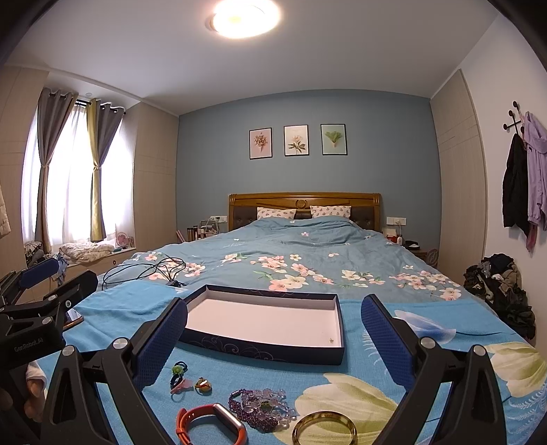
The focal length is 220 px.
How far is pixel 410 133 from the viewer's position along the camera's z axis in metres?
2.065

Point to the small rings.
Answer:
(183, 380)

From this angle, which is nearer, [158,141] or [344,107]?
[344,107]

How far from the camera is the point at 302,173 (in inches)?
97.11

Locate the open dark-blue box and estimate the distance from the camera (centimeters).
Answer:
(268, 349), 24.9 centimeters

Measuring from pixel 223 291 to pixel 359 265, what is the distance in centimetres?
79.7

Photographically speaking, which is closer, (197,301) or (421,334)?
(421,334)

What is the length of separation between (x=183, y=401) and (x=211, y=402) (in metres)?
0.033

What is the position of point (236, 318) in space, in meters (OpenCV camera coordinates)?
(-0.070, 0.179, 0.372)

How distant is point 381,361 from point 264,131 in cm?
269.6

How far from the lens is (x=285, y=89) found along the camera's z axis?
2.384m

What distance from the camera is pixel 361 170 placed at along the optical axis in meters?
2.279

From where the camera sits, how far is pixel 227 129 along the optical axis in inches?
105.54

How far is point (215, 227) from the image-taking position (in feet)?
9.142

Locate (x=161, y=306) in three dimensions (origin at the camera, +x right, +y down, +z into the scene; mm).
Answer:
(-241, 175, 388)

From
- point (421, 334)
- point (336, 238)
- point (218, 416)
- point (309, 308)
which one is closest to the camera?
point (218, 416)

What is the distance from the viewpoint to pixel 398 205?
219.1 centimetres

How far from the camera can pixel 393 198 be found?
2.199 m

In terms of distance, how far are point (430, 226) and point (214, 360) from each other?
271.2 cm
